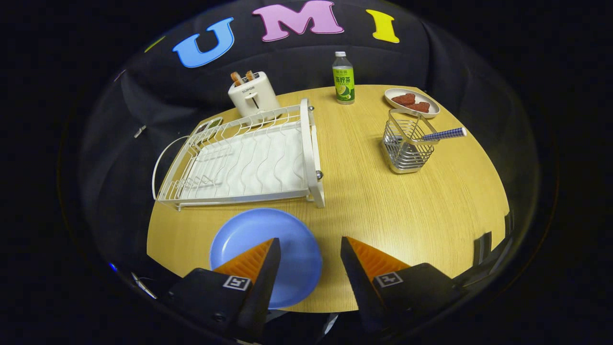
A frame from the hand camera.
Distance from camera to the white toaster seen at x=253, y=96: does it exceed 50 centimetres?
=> no
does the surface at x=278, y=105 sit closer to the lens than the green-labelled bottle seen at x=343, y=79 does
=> no
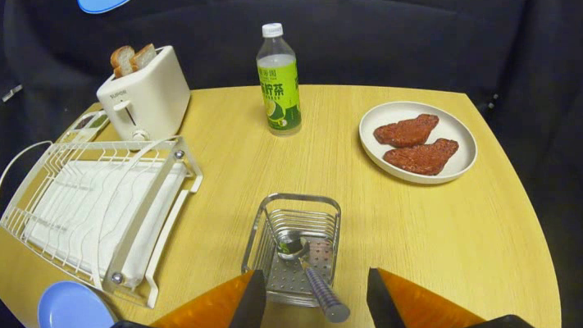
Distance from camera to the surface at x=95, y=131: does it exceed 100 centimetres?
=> no
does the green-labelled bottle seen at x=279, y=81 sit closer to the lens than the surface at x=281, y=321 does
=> no
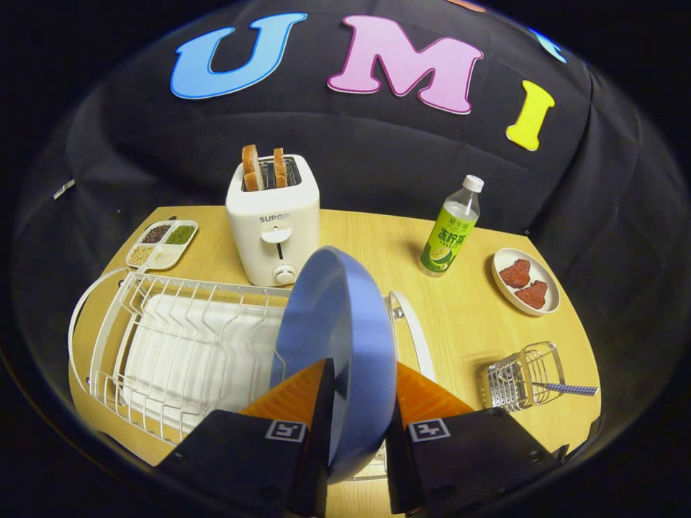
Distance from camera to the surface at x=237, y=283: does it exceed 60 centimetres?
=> no
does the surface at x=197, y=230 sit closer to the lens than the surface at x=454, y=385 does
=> no
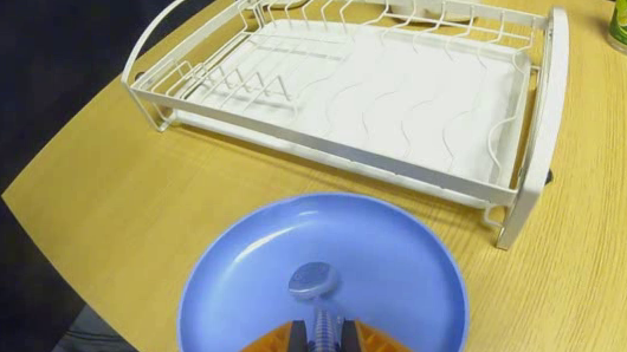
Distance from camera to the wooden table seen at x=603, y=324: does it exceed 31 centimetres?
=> no
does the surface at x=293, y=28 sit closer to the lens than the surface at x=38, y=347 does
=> yes
